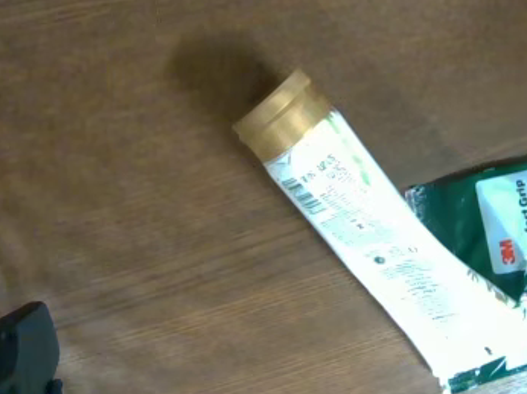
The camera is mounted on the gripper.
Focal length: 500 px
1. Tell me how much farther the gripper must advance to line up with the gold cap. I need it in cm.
15.3 cm
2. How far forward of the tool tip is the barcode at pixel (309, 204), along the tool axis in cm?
14.5 cm
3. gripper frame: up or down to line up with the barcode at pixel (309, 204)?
down
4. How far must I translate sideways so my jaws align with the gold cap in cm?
left by 0.5 cm
